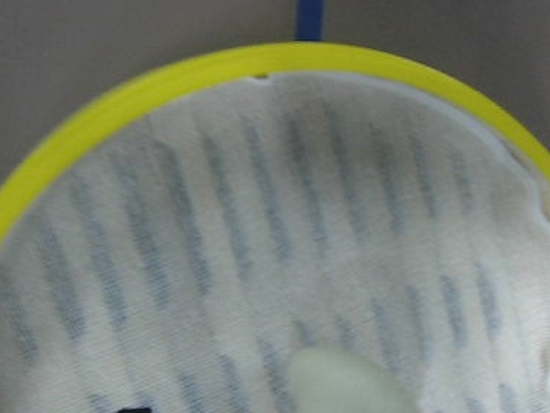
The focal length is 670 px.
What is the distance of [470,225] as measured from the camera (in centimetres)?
23.7

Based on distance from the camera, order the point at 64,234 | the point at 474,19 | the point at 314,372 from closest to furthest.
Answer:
1. the point at 64,234
2. the point at 314,372
3. the point at 474,19

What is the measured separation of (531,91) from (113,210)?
0.174 metres

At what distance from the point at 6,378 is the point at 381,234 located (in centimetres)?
12.8

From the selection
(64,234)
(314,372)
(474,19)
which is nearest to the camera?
(64,234)

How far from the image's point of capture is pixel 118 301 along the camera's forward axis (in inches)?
8.50

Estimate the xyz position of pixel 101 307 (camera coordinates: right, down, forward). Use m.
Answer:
(-0.054, 0.031, 0.215)

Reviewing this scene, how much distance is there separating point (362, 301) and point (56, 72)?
12.8 cm

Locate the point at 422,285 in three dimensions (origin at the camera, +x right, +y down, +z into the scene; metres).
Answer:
(0.053, 0.028, 0.241)

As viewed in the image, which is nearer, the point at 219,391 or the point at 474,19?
the point at 219,391

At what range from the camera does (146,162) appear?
0.213 m

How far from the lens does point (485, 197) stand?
234mm

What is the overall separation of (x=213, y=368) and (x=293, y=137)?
0.262ft

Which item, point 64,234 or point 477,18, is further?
point 477,18

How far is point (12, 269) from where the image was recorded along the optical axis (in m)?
0.203

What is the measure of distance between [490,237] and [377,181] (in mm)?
46

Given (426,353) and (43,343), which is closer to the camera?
(43,343)

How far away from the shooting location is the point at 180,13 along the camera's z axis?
228 millimetres

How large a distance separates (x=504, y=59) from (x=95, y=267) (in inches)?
6.90

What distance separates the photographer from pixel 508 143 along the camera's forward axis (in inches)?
8.80

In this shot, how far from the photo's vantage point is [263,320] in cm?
22.7

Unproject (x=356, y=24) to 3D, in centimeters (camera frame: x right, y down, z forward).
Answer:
(3.0, -6.8, 24.6)

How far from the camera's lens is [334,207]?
232mm
